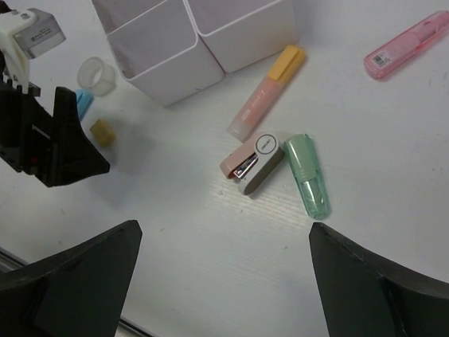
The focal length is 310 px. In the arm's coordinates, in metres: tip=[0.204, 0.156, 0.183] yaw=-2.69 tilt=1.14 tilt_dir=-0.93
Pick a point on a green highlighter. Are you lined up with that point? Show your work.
Green highlighter: pixel (298, 147)
Where the gripper would land if lowered straight down: (297, 245)
Error right in the picture ≈ 0.008 m
Error up in the picture ≈ 0.094 m
Picture right, in the arm's axes = (cos(yaw), sin(yaw)) = (cos(-2.69), sin(-2.69)) = (-0.900, -0.436)
Picture up, in the arm's axes = (-sin(yaw), cos(yaw)) = (0.436, -0.900)
Move = error right * picture right + error up * picture up = 0.008 * (-0.900, -0.436) + 0.094 * (0.436, -0.900) = (0.034, -0.088) m
Target = tip + move = (0.204, 0.156) + (0.034, -0.088) = (0.238, 0.068) m
Distance to move = sqrt(0.034^2 + (-0.088)^2) = 0.094 m
Lined up (within 0.02 m)? 0.094 >= 0.02, so no
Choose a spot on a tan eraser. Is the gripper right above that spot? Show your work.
Tan eraser: pixel (102, 131)
Where the gripper would land if lowered straight down: (297, 245)
Error right in the picture ≈ -0.248 m
Error up in the picture ≈ 0.151 m
Picture right, in the arm's axes = (cos(yaw), sin(yaw)) = (cos(-2.69), sin(-2.69)) = (-0.900, -0.436)
Picture up, in the arm's axes = (-sin(yaw), cos(yaw)) = (0.436, -0.900)
Move = error right * picture right + error up * picture up = -0.248 * (-0.900, -0.436) + 0.151 * (0.436, -0.900) = (0.289, -0.028) m
Target = tip + move = (0.204, 0.156) + (0.289, -0.028) = (0.493, 0.128) m
Distance to move = sqrt(0.289^2 + (-0.028)^2) = 0.290 m
Lined up (within 0.02 m)? 0.290 >= 0.02, so no
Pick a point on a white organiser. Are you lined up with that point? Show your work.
White organiser: pixel (146, 32)
Where the gripper would land if lowered straight down: (297, 245)
Error right in the picture ≈ -0.136 m
Error up in the picture ≈ 0.222 m
Picture right, in the arm's axes = (cos(yaw), sin(yaw)) = (cos(-2.69), sin(-2.69)) = (-0.900, -0.436)
Picture up, in the arm's axes = (-sin(yaw), cos(yaw)) = (0.436, -0.900)
Move = error right * picture right + error up * picture up = -0.136 * (-0.900, -0.436) + 0.222 * (0.436, -0.900) = (0.219, -0.141) m
Target = tip + move = (0.204, 0.156) + (0.219, -0.141) = (0.423, 0.015) m
Distance to move = sqrt(0.219^2 + (-0.141)^2) = 0.260 m
Lined up (within 0.02 m)? 0.260 >= 0.02, so no
